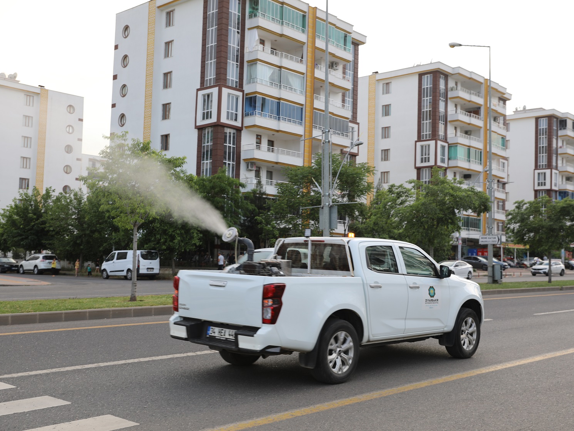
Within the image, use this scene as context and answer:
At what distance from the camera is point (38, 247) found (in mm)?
47663

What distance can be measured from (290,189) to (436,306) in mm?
33751

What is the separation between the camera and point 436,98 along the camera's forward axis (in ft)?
215

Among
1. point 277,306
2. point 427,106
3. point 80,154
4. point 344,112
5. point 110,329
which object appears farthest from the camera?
point 80,154

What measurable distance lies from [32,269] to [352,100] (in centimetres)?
3319

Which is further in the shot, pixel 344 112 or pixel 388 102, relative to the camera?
pixel 388 102

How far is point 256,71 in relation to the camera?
4612 centimetres

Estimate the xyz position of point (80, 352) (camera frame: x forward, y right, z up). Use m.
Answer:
(7.92, -2.78, -1.84)

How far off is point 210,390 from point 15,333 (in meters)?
5.20

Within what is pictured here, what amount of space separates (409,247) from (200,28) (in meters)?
43.5

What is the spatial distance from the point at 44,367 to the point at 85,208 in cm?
3675

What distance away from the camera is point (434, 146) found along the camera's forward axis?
65096 mm

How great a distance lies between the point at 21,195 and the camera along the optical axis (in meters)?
49.2

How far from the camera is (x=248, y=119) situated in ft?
151

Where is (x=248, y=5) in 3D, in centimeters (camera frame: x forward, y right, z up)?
(4722, -312, 1685)

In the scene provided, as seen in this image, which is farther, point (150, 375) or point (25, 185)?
point (25, 185)

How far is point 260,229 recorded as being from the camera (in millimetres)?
43802

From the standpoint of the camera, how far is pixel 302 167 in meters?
41.9

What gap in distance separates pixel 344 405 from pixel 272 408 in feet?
2.19

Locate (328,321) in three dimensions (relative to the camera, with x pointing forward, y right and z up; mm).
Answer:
(6242, 438, -1127)

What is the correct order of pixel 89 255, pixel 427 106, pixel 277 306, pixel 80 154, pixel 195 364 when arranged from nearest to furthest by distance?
1. pixel 277 306
2. pixel 195 364
3. pixel 89 255
4. pixel 427 106
5. pixel 80 154

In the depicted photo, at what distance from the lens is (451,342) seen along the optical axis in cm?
791

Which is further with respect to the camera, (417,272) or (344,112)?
(344,112)
